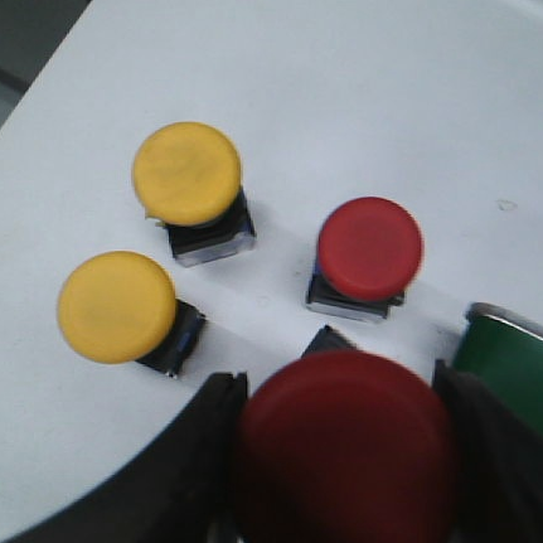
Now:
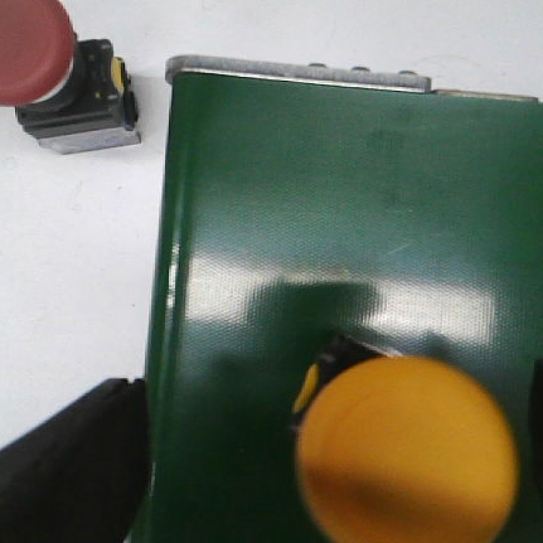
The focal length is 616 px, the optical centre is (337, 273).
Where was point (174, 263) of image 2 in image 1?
hidden
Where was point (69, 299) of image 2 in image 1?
hidden
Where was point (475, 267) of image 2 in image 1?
out of view
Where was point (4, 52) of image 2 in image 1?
[371, 256]
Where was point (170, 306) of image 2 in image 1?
hidden
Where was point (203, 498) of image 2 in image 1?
out of view
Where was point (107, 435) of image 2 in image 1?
on the gripper
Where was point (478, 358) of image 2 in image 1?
out of view
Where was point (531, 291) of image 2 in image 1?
out of view
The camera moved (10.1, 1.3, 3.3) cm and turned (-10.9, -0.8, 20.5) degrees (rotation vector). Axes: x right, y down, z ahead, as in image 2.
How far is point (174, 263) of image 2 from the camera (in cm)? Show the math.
Match in image 1: hidden, so can't triangulate
Estimated depth ≈ 18.5 cm
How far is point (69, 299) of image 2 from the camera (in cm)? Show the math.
Match in image 1: hidden, so can't triangulate
Estimated depth ≈ 25.0 cm
